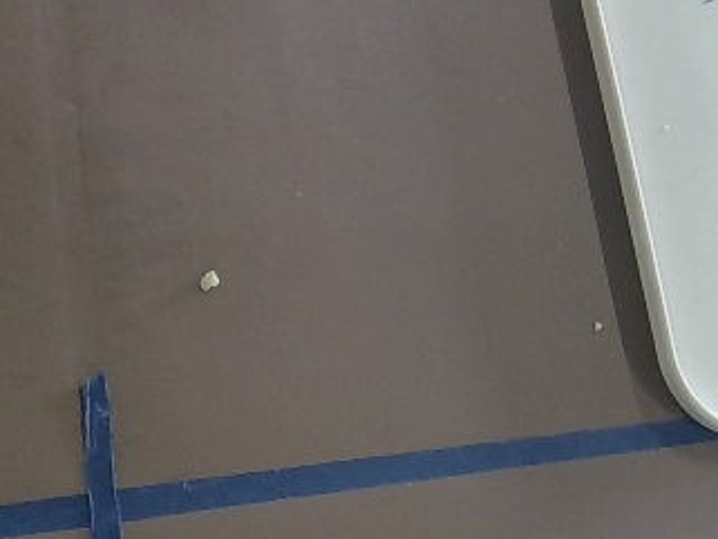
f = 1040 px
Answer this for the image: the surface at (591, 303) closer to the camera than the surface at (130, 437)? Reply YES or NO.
NO
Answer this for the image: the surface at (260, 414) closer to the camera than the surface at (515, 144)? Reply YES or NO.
YES
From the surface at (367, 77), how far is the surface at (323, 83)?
~18mm
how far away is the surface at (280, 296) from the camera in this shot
~341mm
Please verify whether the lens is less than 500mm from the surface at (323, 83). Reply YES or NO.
YES
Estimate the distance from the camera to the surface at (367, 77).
~376mm
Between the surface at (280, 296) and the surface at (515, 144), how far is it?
~113mm
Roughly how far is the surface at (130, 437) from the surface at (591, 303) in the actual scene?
~177mm
